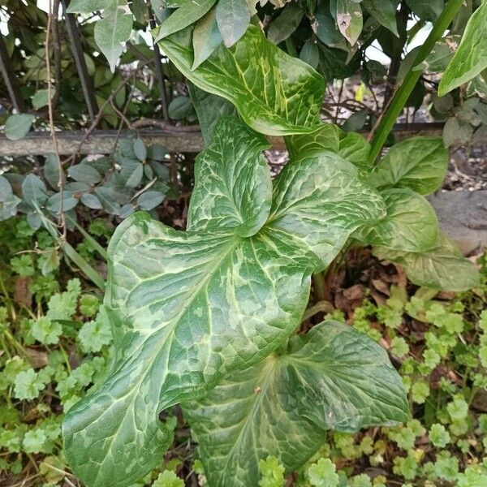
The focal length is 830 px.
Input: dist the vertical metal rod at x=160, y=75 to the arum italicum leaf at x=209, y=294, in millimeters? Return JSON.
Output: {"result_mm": 370}
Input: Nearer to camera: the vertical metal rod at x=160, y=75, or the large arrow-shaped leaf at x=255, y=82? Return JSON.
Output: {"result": "large arrow-shaped leaf"}
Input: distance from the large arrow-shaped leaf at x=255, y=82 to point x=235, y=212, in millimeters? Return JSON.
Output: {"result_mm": 138}
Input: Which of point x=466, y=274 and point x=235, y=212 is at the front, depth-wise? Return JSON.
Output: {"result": "point x=235, y=212"}
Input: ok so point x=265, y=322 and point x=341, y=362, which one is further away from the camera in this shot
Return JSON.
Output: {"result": "point x=341, y=362"}
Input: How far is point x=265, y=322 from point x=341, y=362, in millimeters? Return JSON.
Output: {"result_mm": 206}
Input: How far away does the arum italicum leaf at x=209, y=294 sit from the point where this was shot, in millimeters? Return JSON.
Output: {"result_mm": 813}
